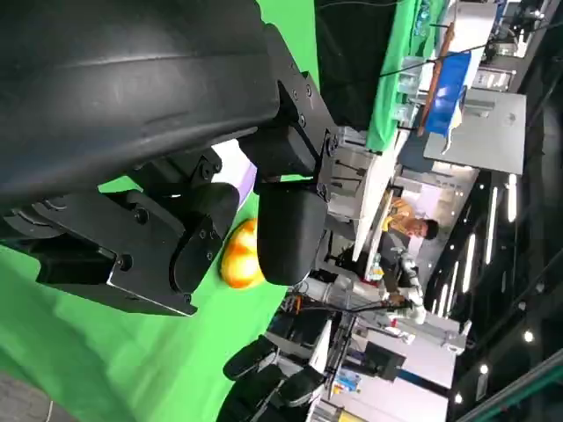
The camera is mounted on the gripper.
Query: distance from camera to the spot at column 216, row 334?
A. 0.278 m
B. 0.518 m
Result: B. 0.518 m
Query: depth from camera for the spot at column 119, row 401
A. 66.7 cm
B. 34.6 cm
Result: B. 34.6 cm
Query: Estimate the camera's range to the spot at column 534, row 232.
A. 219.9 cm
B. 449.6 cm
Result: B. 449.6 cm
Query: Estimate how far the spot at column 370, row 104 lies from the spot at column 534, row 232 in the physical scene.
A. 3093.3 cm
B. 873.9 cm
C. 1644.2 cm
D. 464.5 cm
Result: D. 464.5 cm
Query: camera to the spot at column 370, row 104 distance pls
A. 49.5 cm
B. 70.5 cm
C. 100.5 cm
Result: C. 100.5 cm
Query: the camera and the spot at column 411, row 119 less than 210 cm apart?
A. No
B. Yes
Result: B. Yes
